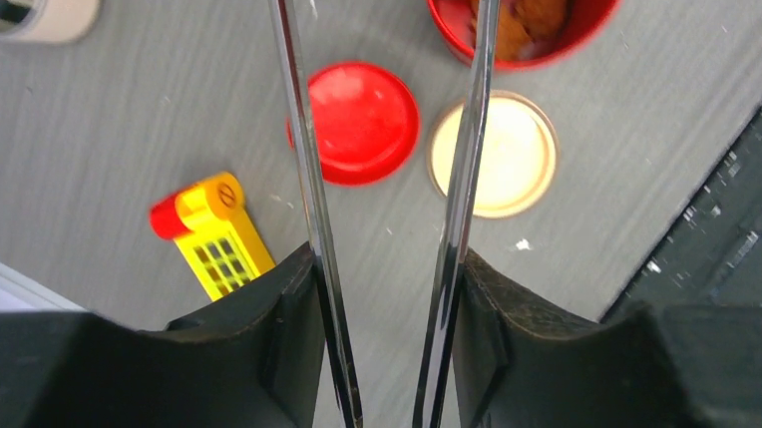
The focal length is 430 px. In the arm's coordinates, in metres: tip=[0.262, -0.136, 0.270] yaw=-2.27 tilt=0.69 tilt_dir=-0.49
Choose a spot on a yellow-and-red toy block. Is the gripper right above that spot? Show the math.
Yellow-and-red toy block: pixel (210, 233)
Going straight down, the gripper lands at: (437, 156)
Error right in the picture ≈ -0.207 m
Error up in the picture ≈ -0.072 m
Picture right, in the arm's axes = (cos(yaw), sin(yaw)) = (cos(-2.27), sin(-2.27)) = (-0.644, -0.765)
Picture up, in the arm's axes = (-sin(yaw), cos(yaw)) = (0.765, -0.644)
Move = error right * picture right + error up * picture up = -0.207 * (-0.644, -0.765) + (-0.072) * (0.765, -0.644) = (0.078, 0.205) m
Goal = tip + move = (0.262, -0.136) + (0.078, 0.205) = (0.340, 0.069) m
Length of the move = sqrt(0.078^2 + 0.205^2) = 0.219 m
Lined up (within 0.02 m)? 0.219 >= 0.02, so no
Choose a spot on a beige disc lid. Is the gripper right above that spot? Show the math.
Beige disc lid: pixel (510, 159)
Going straight down, the gripper lands at: (437, 156)
Error right in the picture ≈ 0.064 m
Error up in the picture ≈ -0.001 m
Picture right, in the arm's axes = (cos(yaw), sin(yaw)) = (cos(-2.27), sin(-2.27)) = (-0.644, -0.765)
Picture up, in the arm's axes = (-sin(yaw), cos(yaw)) = (0.765, -0.644)
Move = error right * picture right + error up * picture up = 0.064 * (-0.644, -0.765) + (-0.001) * (0.765, -0.644) = (-0.042, -0.048) m
Goal = tip + move = (0.262, -0.136) + (-0.042, -0.048) = (0.220, -0.184) m
Length of the move = sqrt((-0.042)^2 + (-0.048)^2) = 0.064 m
Lined up (within 0.02 m)? 0.064 >= 0.02, so no
